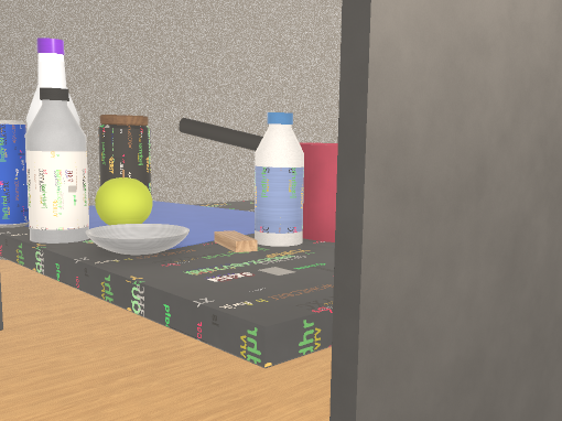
The z-distance from the camera to the block at (235,241) is 669 millimeters.
The bowl at (138,231) lies at a distance from the block at (235,241) of about 119 millimeters.
The vector from the spot at pixel (214,127) to the bottle at (56,172) has a length of 252 millimeters.
The bottle at (56,172) sits 696 millimeters from the camera.
The bowl at (138,231) lies at roughly 710 millimeters from the camera.
Looking at the spot at pixel (105,197) and the spot at pixel (170,244), what sits nearer the lens is the spot at pixel (170,244).
The scene depth at the spot at pixel (449,393) is 407 millimeters.
The distance between the camera and the spot at pixel (143,205) comes out to 801 millimeters.
